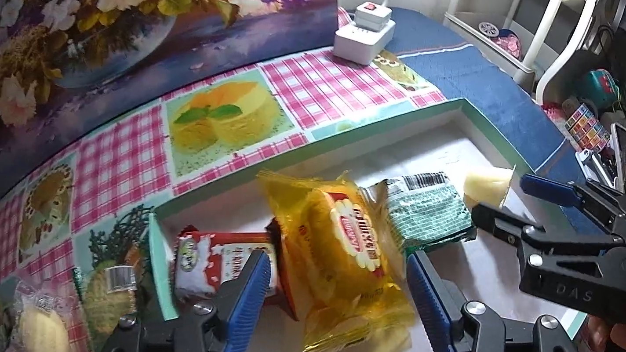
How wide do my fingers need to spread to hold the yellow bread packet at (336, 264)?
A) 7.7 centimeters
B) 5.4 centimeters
B
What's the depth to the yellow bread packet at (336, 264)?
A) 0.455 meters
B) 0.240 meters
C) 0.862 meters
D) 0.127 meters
D
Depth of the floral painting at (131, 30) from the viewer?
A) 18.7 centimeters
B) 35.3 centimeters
A
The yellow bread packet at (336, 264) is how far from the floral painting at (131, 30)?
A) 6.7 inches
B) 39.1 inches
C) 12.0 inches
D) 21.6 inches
C
